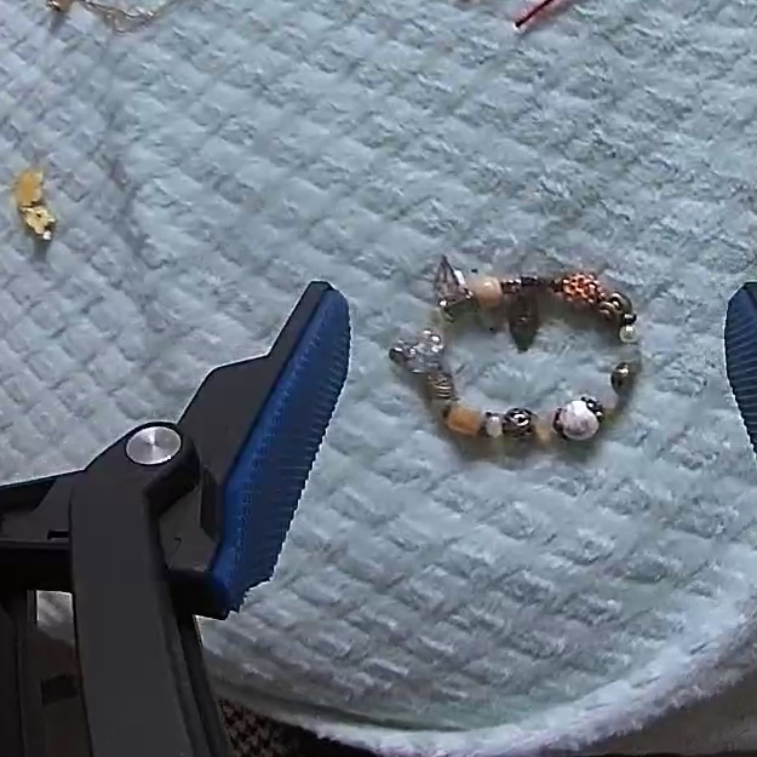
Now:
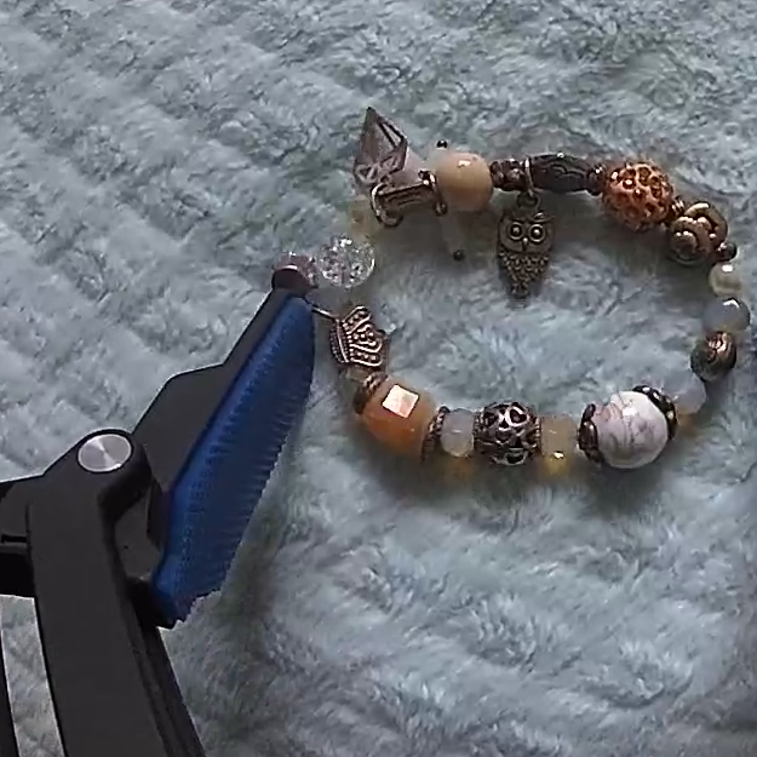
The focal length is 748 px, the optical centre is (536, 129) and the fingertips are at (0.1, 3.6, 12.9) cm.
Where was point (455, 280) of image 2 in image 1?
[489, 339]
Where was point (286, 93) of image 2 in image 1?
[389, 239]
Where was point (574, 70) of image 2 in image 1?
[547, 221]
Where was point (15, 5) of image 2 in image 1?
[205, 178]
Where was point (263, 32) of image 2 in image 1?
[372, 202]
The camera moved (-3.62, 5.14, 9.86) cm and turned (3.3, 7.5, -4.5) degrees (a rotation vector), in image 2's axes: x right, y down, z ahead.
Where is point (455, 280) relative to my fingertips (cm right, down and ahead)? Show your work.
Same point in image 1: (489, 339)
Lens distortion: too large to triangulate
Depth ~ 12.0 cm
Right of the camera = (x - centre x) * depth / focal length = (455 - 536) * 12.0 / 748 = -1.3 cm
Down from the camera = (y - centre y) * depth / focal length = (280 - 129) * 12.0 / 748 = 2.4 cm
From the fingertips = (right, down, depth) - fingertips = (-1.3, 2.4, 12.0) - (0.1, 3.6, 12.9) = (-1.4, -1.2, -0.9) cm
Between the fingers? maybe
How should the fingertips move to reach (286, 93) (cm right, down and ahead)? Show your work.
Same point in image 1: (389, 239)
Lens distortion: small
Corrected for the turn = (389, 239) rotated by (-3.3, -7.5, 4.5) degrees = (272, 272)
Parallax in y = 272 - 93 = 179 px
Pixels from centre = 272 - 129 = 143 px
Depth = (focal length * move down - pixels from centre * move ahead) / parallax = (748 * 5.14 - 143 * 9.86) / 179 = (3844.72 - 1409.98) / 179 = 2434.74 / 179 = 13.6 cm
Right of the camera ~ -4.7 cm
Down from the camera ~ -0.7 cm
From the fingertips = (right, down, depth) - fingertips = (-4.7, -0.7, 13.6) - (0.1, 3.6, 12.9) = (-4.8, -4.3, 0.7) cm
Between the fingers? no
